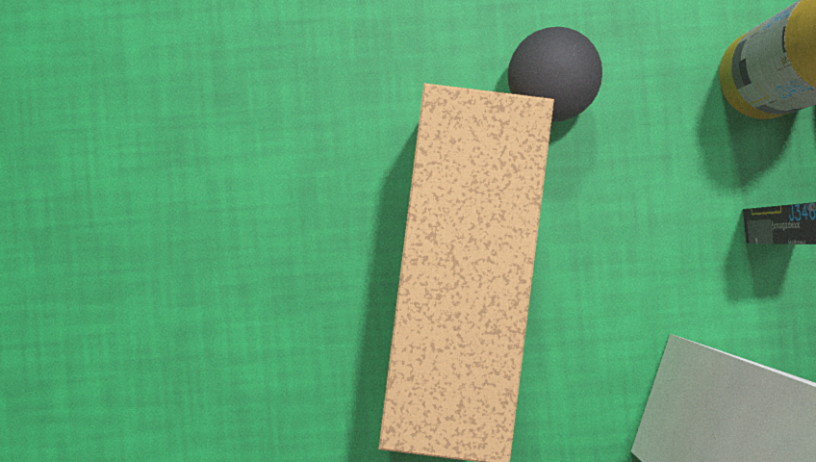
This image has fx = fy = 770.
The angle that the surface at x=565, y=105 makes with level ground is 52 deg.
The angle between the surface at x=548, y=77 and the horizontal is 23 deg.
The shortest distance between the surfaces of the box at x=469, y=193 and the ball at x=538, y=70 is 0.004 m.
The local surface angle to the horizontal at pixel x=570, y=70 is 10 deg.
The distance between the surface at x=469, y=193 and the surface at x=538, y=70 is 0.079 m.
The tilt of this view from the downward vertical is 1 deg.
